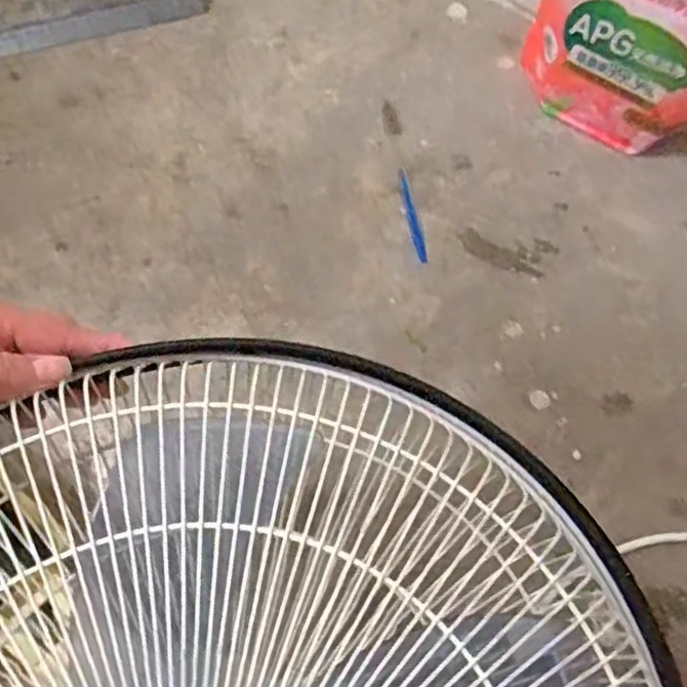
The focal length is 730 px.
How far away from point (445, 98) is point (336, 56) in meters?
0.117

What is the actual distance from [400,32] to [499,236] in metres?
0.251

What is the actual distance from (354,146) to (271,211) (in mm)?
102

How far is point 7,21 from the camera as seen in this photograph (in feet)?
2.376

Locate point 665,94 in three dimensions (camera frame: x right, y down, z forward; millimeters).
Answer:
(272, -210, 615)

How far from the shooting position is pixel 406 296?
63.5cm

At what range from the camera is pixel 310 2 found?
74.4 centimetres

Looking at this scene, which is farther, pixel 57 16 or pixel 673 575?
pixel 57 16

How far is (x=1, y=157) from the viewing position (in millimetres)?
682

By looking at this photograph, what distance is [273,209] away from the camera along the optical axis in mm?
664

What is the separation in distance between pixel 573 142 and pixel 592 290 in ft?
0.512

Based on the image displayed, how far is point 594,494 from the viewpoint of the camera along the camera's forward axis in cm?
57.6

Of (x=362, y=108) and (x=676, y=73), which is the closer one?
(x=676, y=73)

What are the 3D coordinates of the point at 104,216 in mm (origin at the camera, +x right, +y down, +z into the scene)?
(-216, -114, 658)

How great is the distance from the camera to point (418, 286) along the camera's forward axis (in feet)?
2.093

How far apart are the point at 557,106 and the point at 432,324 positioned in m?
0.249

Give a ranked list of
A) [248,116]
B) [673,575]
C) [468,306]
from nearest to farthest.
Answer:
[673,575], [468,306], [248,116]

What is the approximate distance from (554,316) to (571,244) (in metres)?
0.076

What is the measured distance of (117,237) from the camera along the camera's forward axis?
653 millimetres

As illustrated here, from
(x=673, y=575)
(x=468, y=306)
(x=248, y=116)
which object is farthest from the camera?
(x=248, y=116)

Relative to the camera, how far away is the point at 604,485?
578mm

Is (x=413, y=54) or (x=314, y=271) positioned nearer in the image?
(x=314, y=271)

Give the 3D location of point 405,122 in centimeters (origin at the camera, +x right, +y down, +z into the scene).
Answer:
(5.9, -20.9, 68.9)
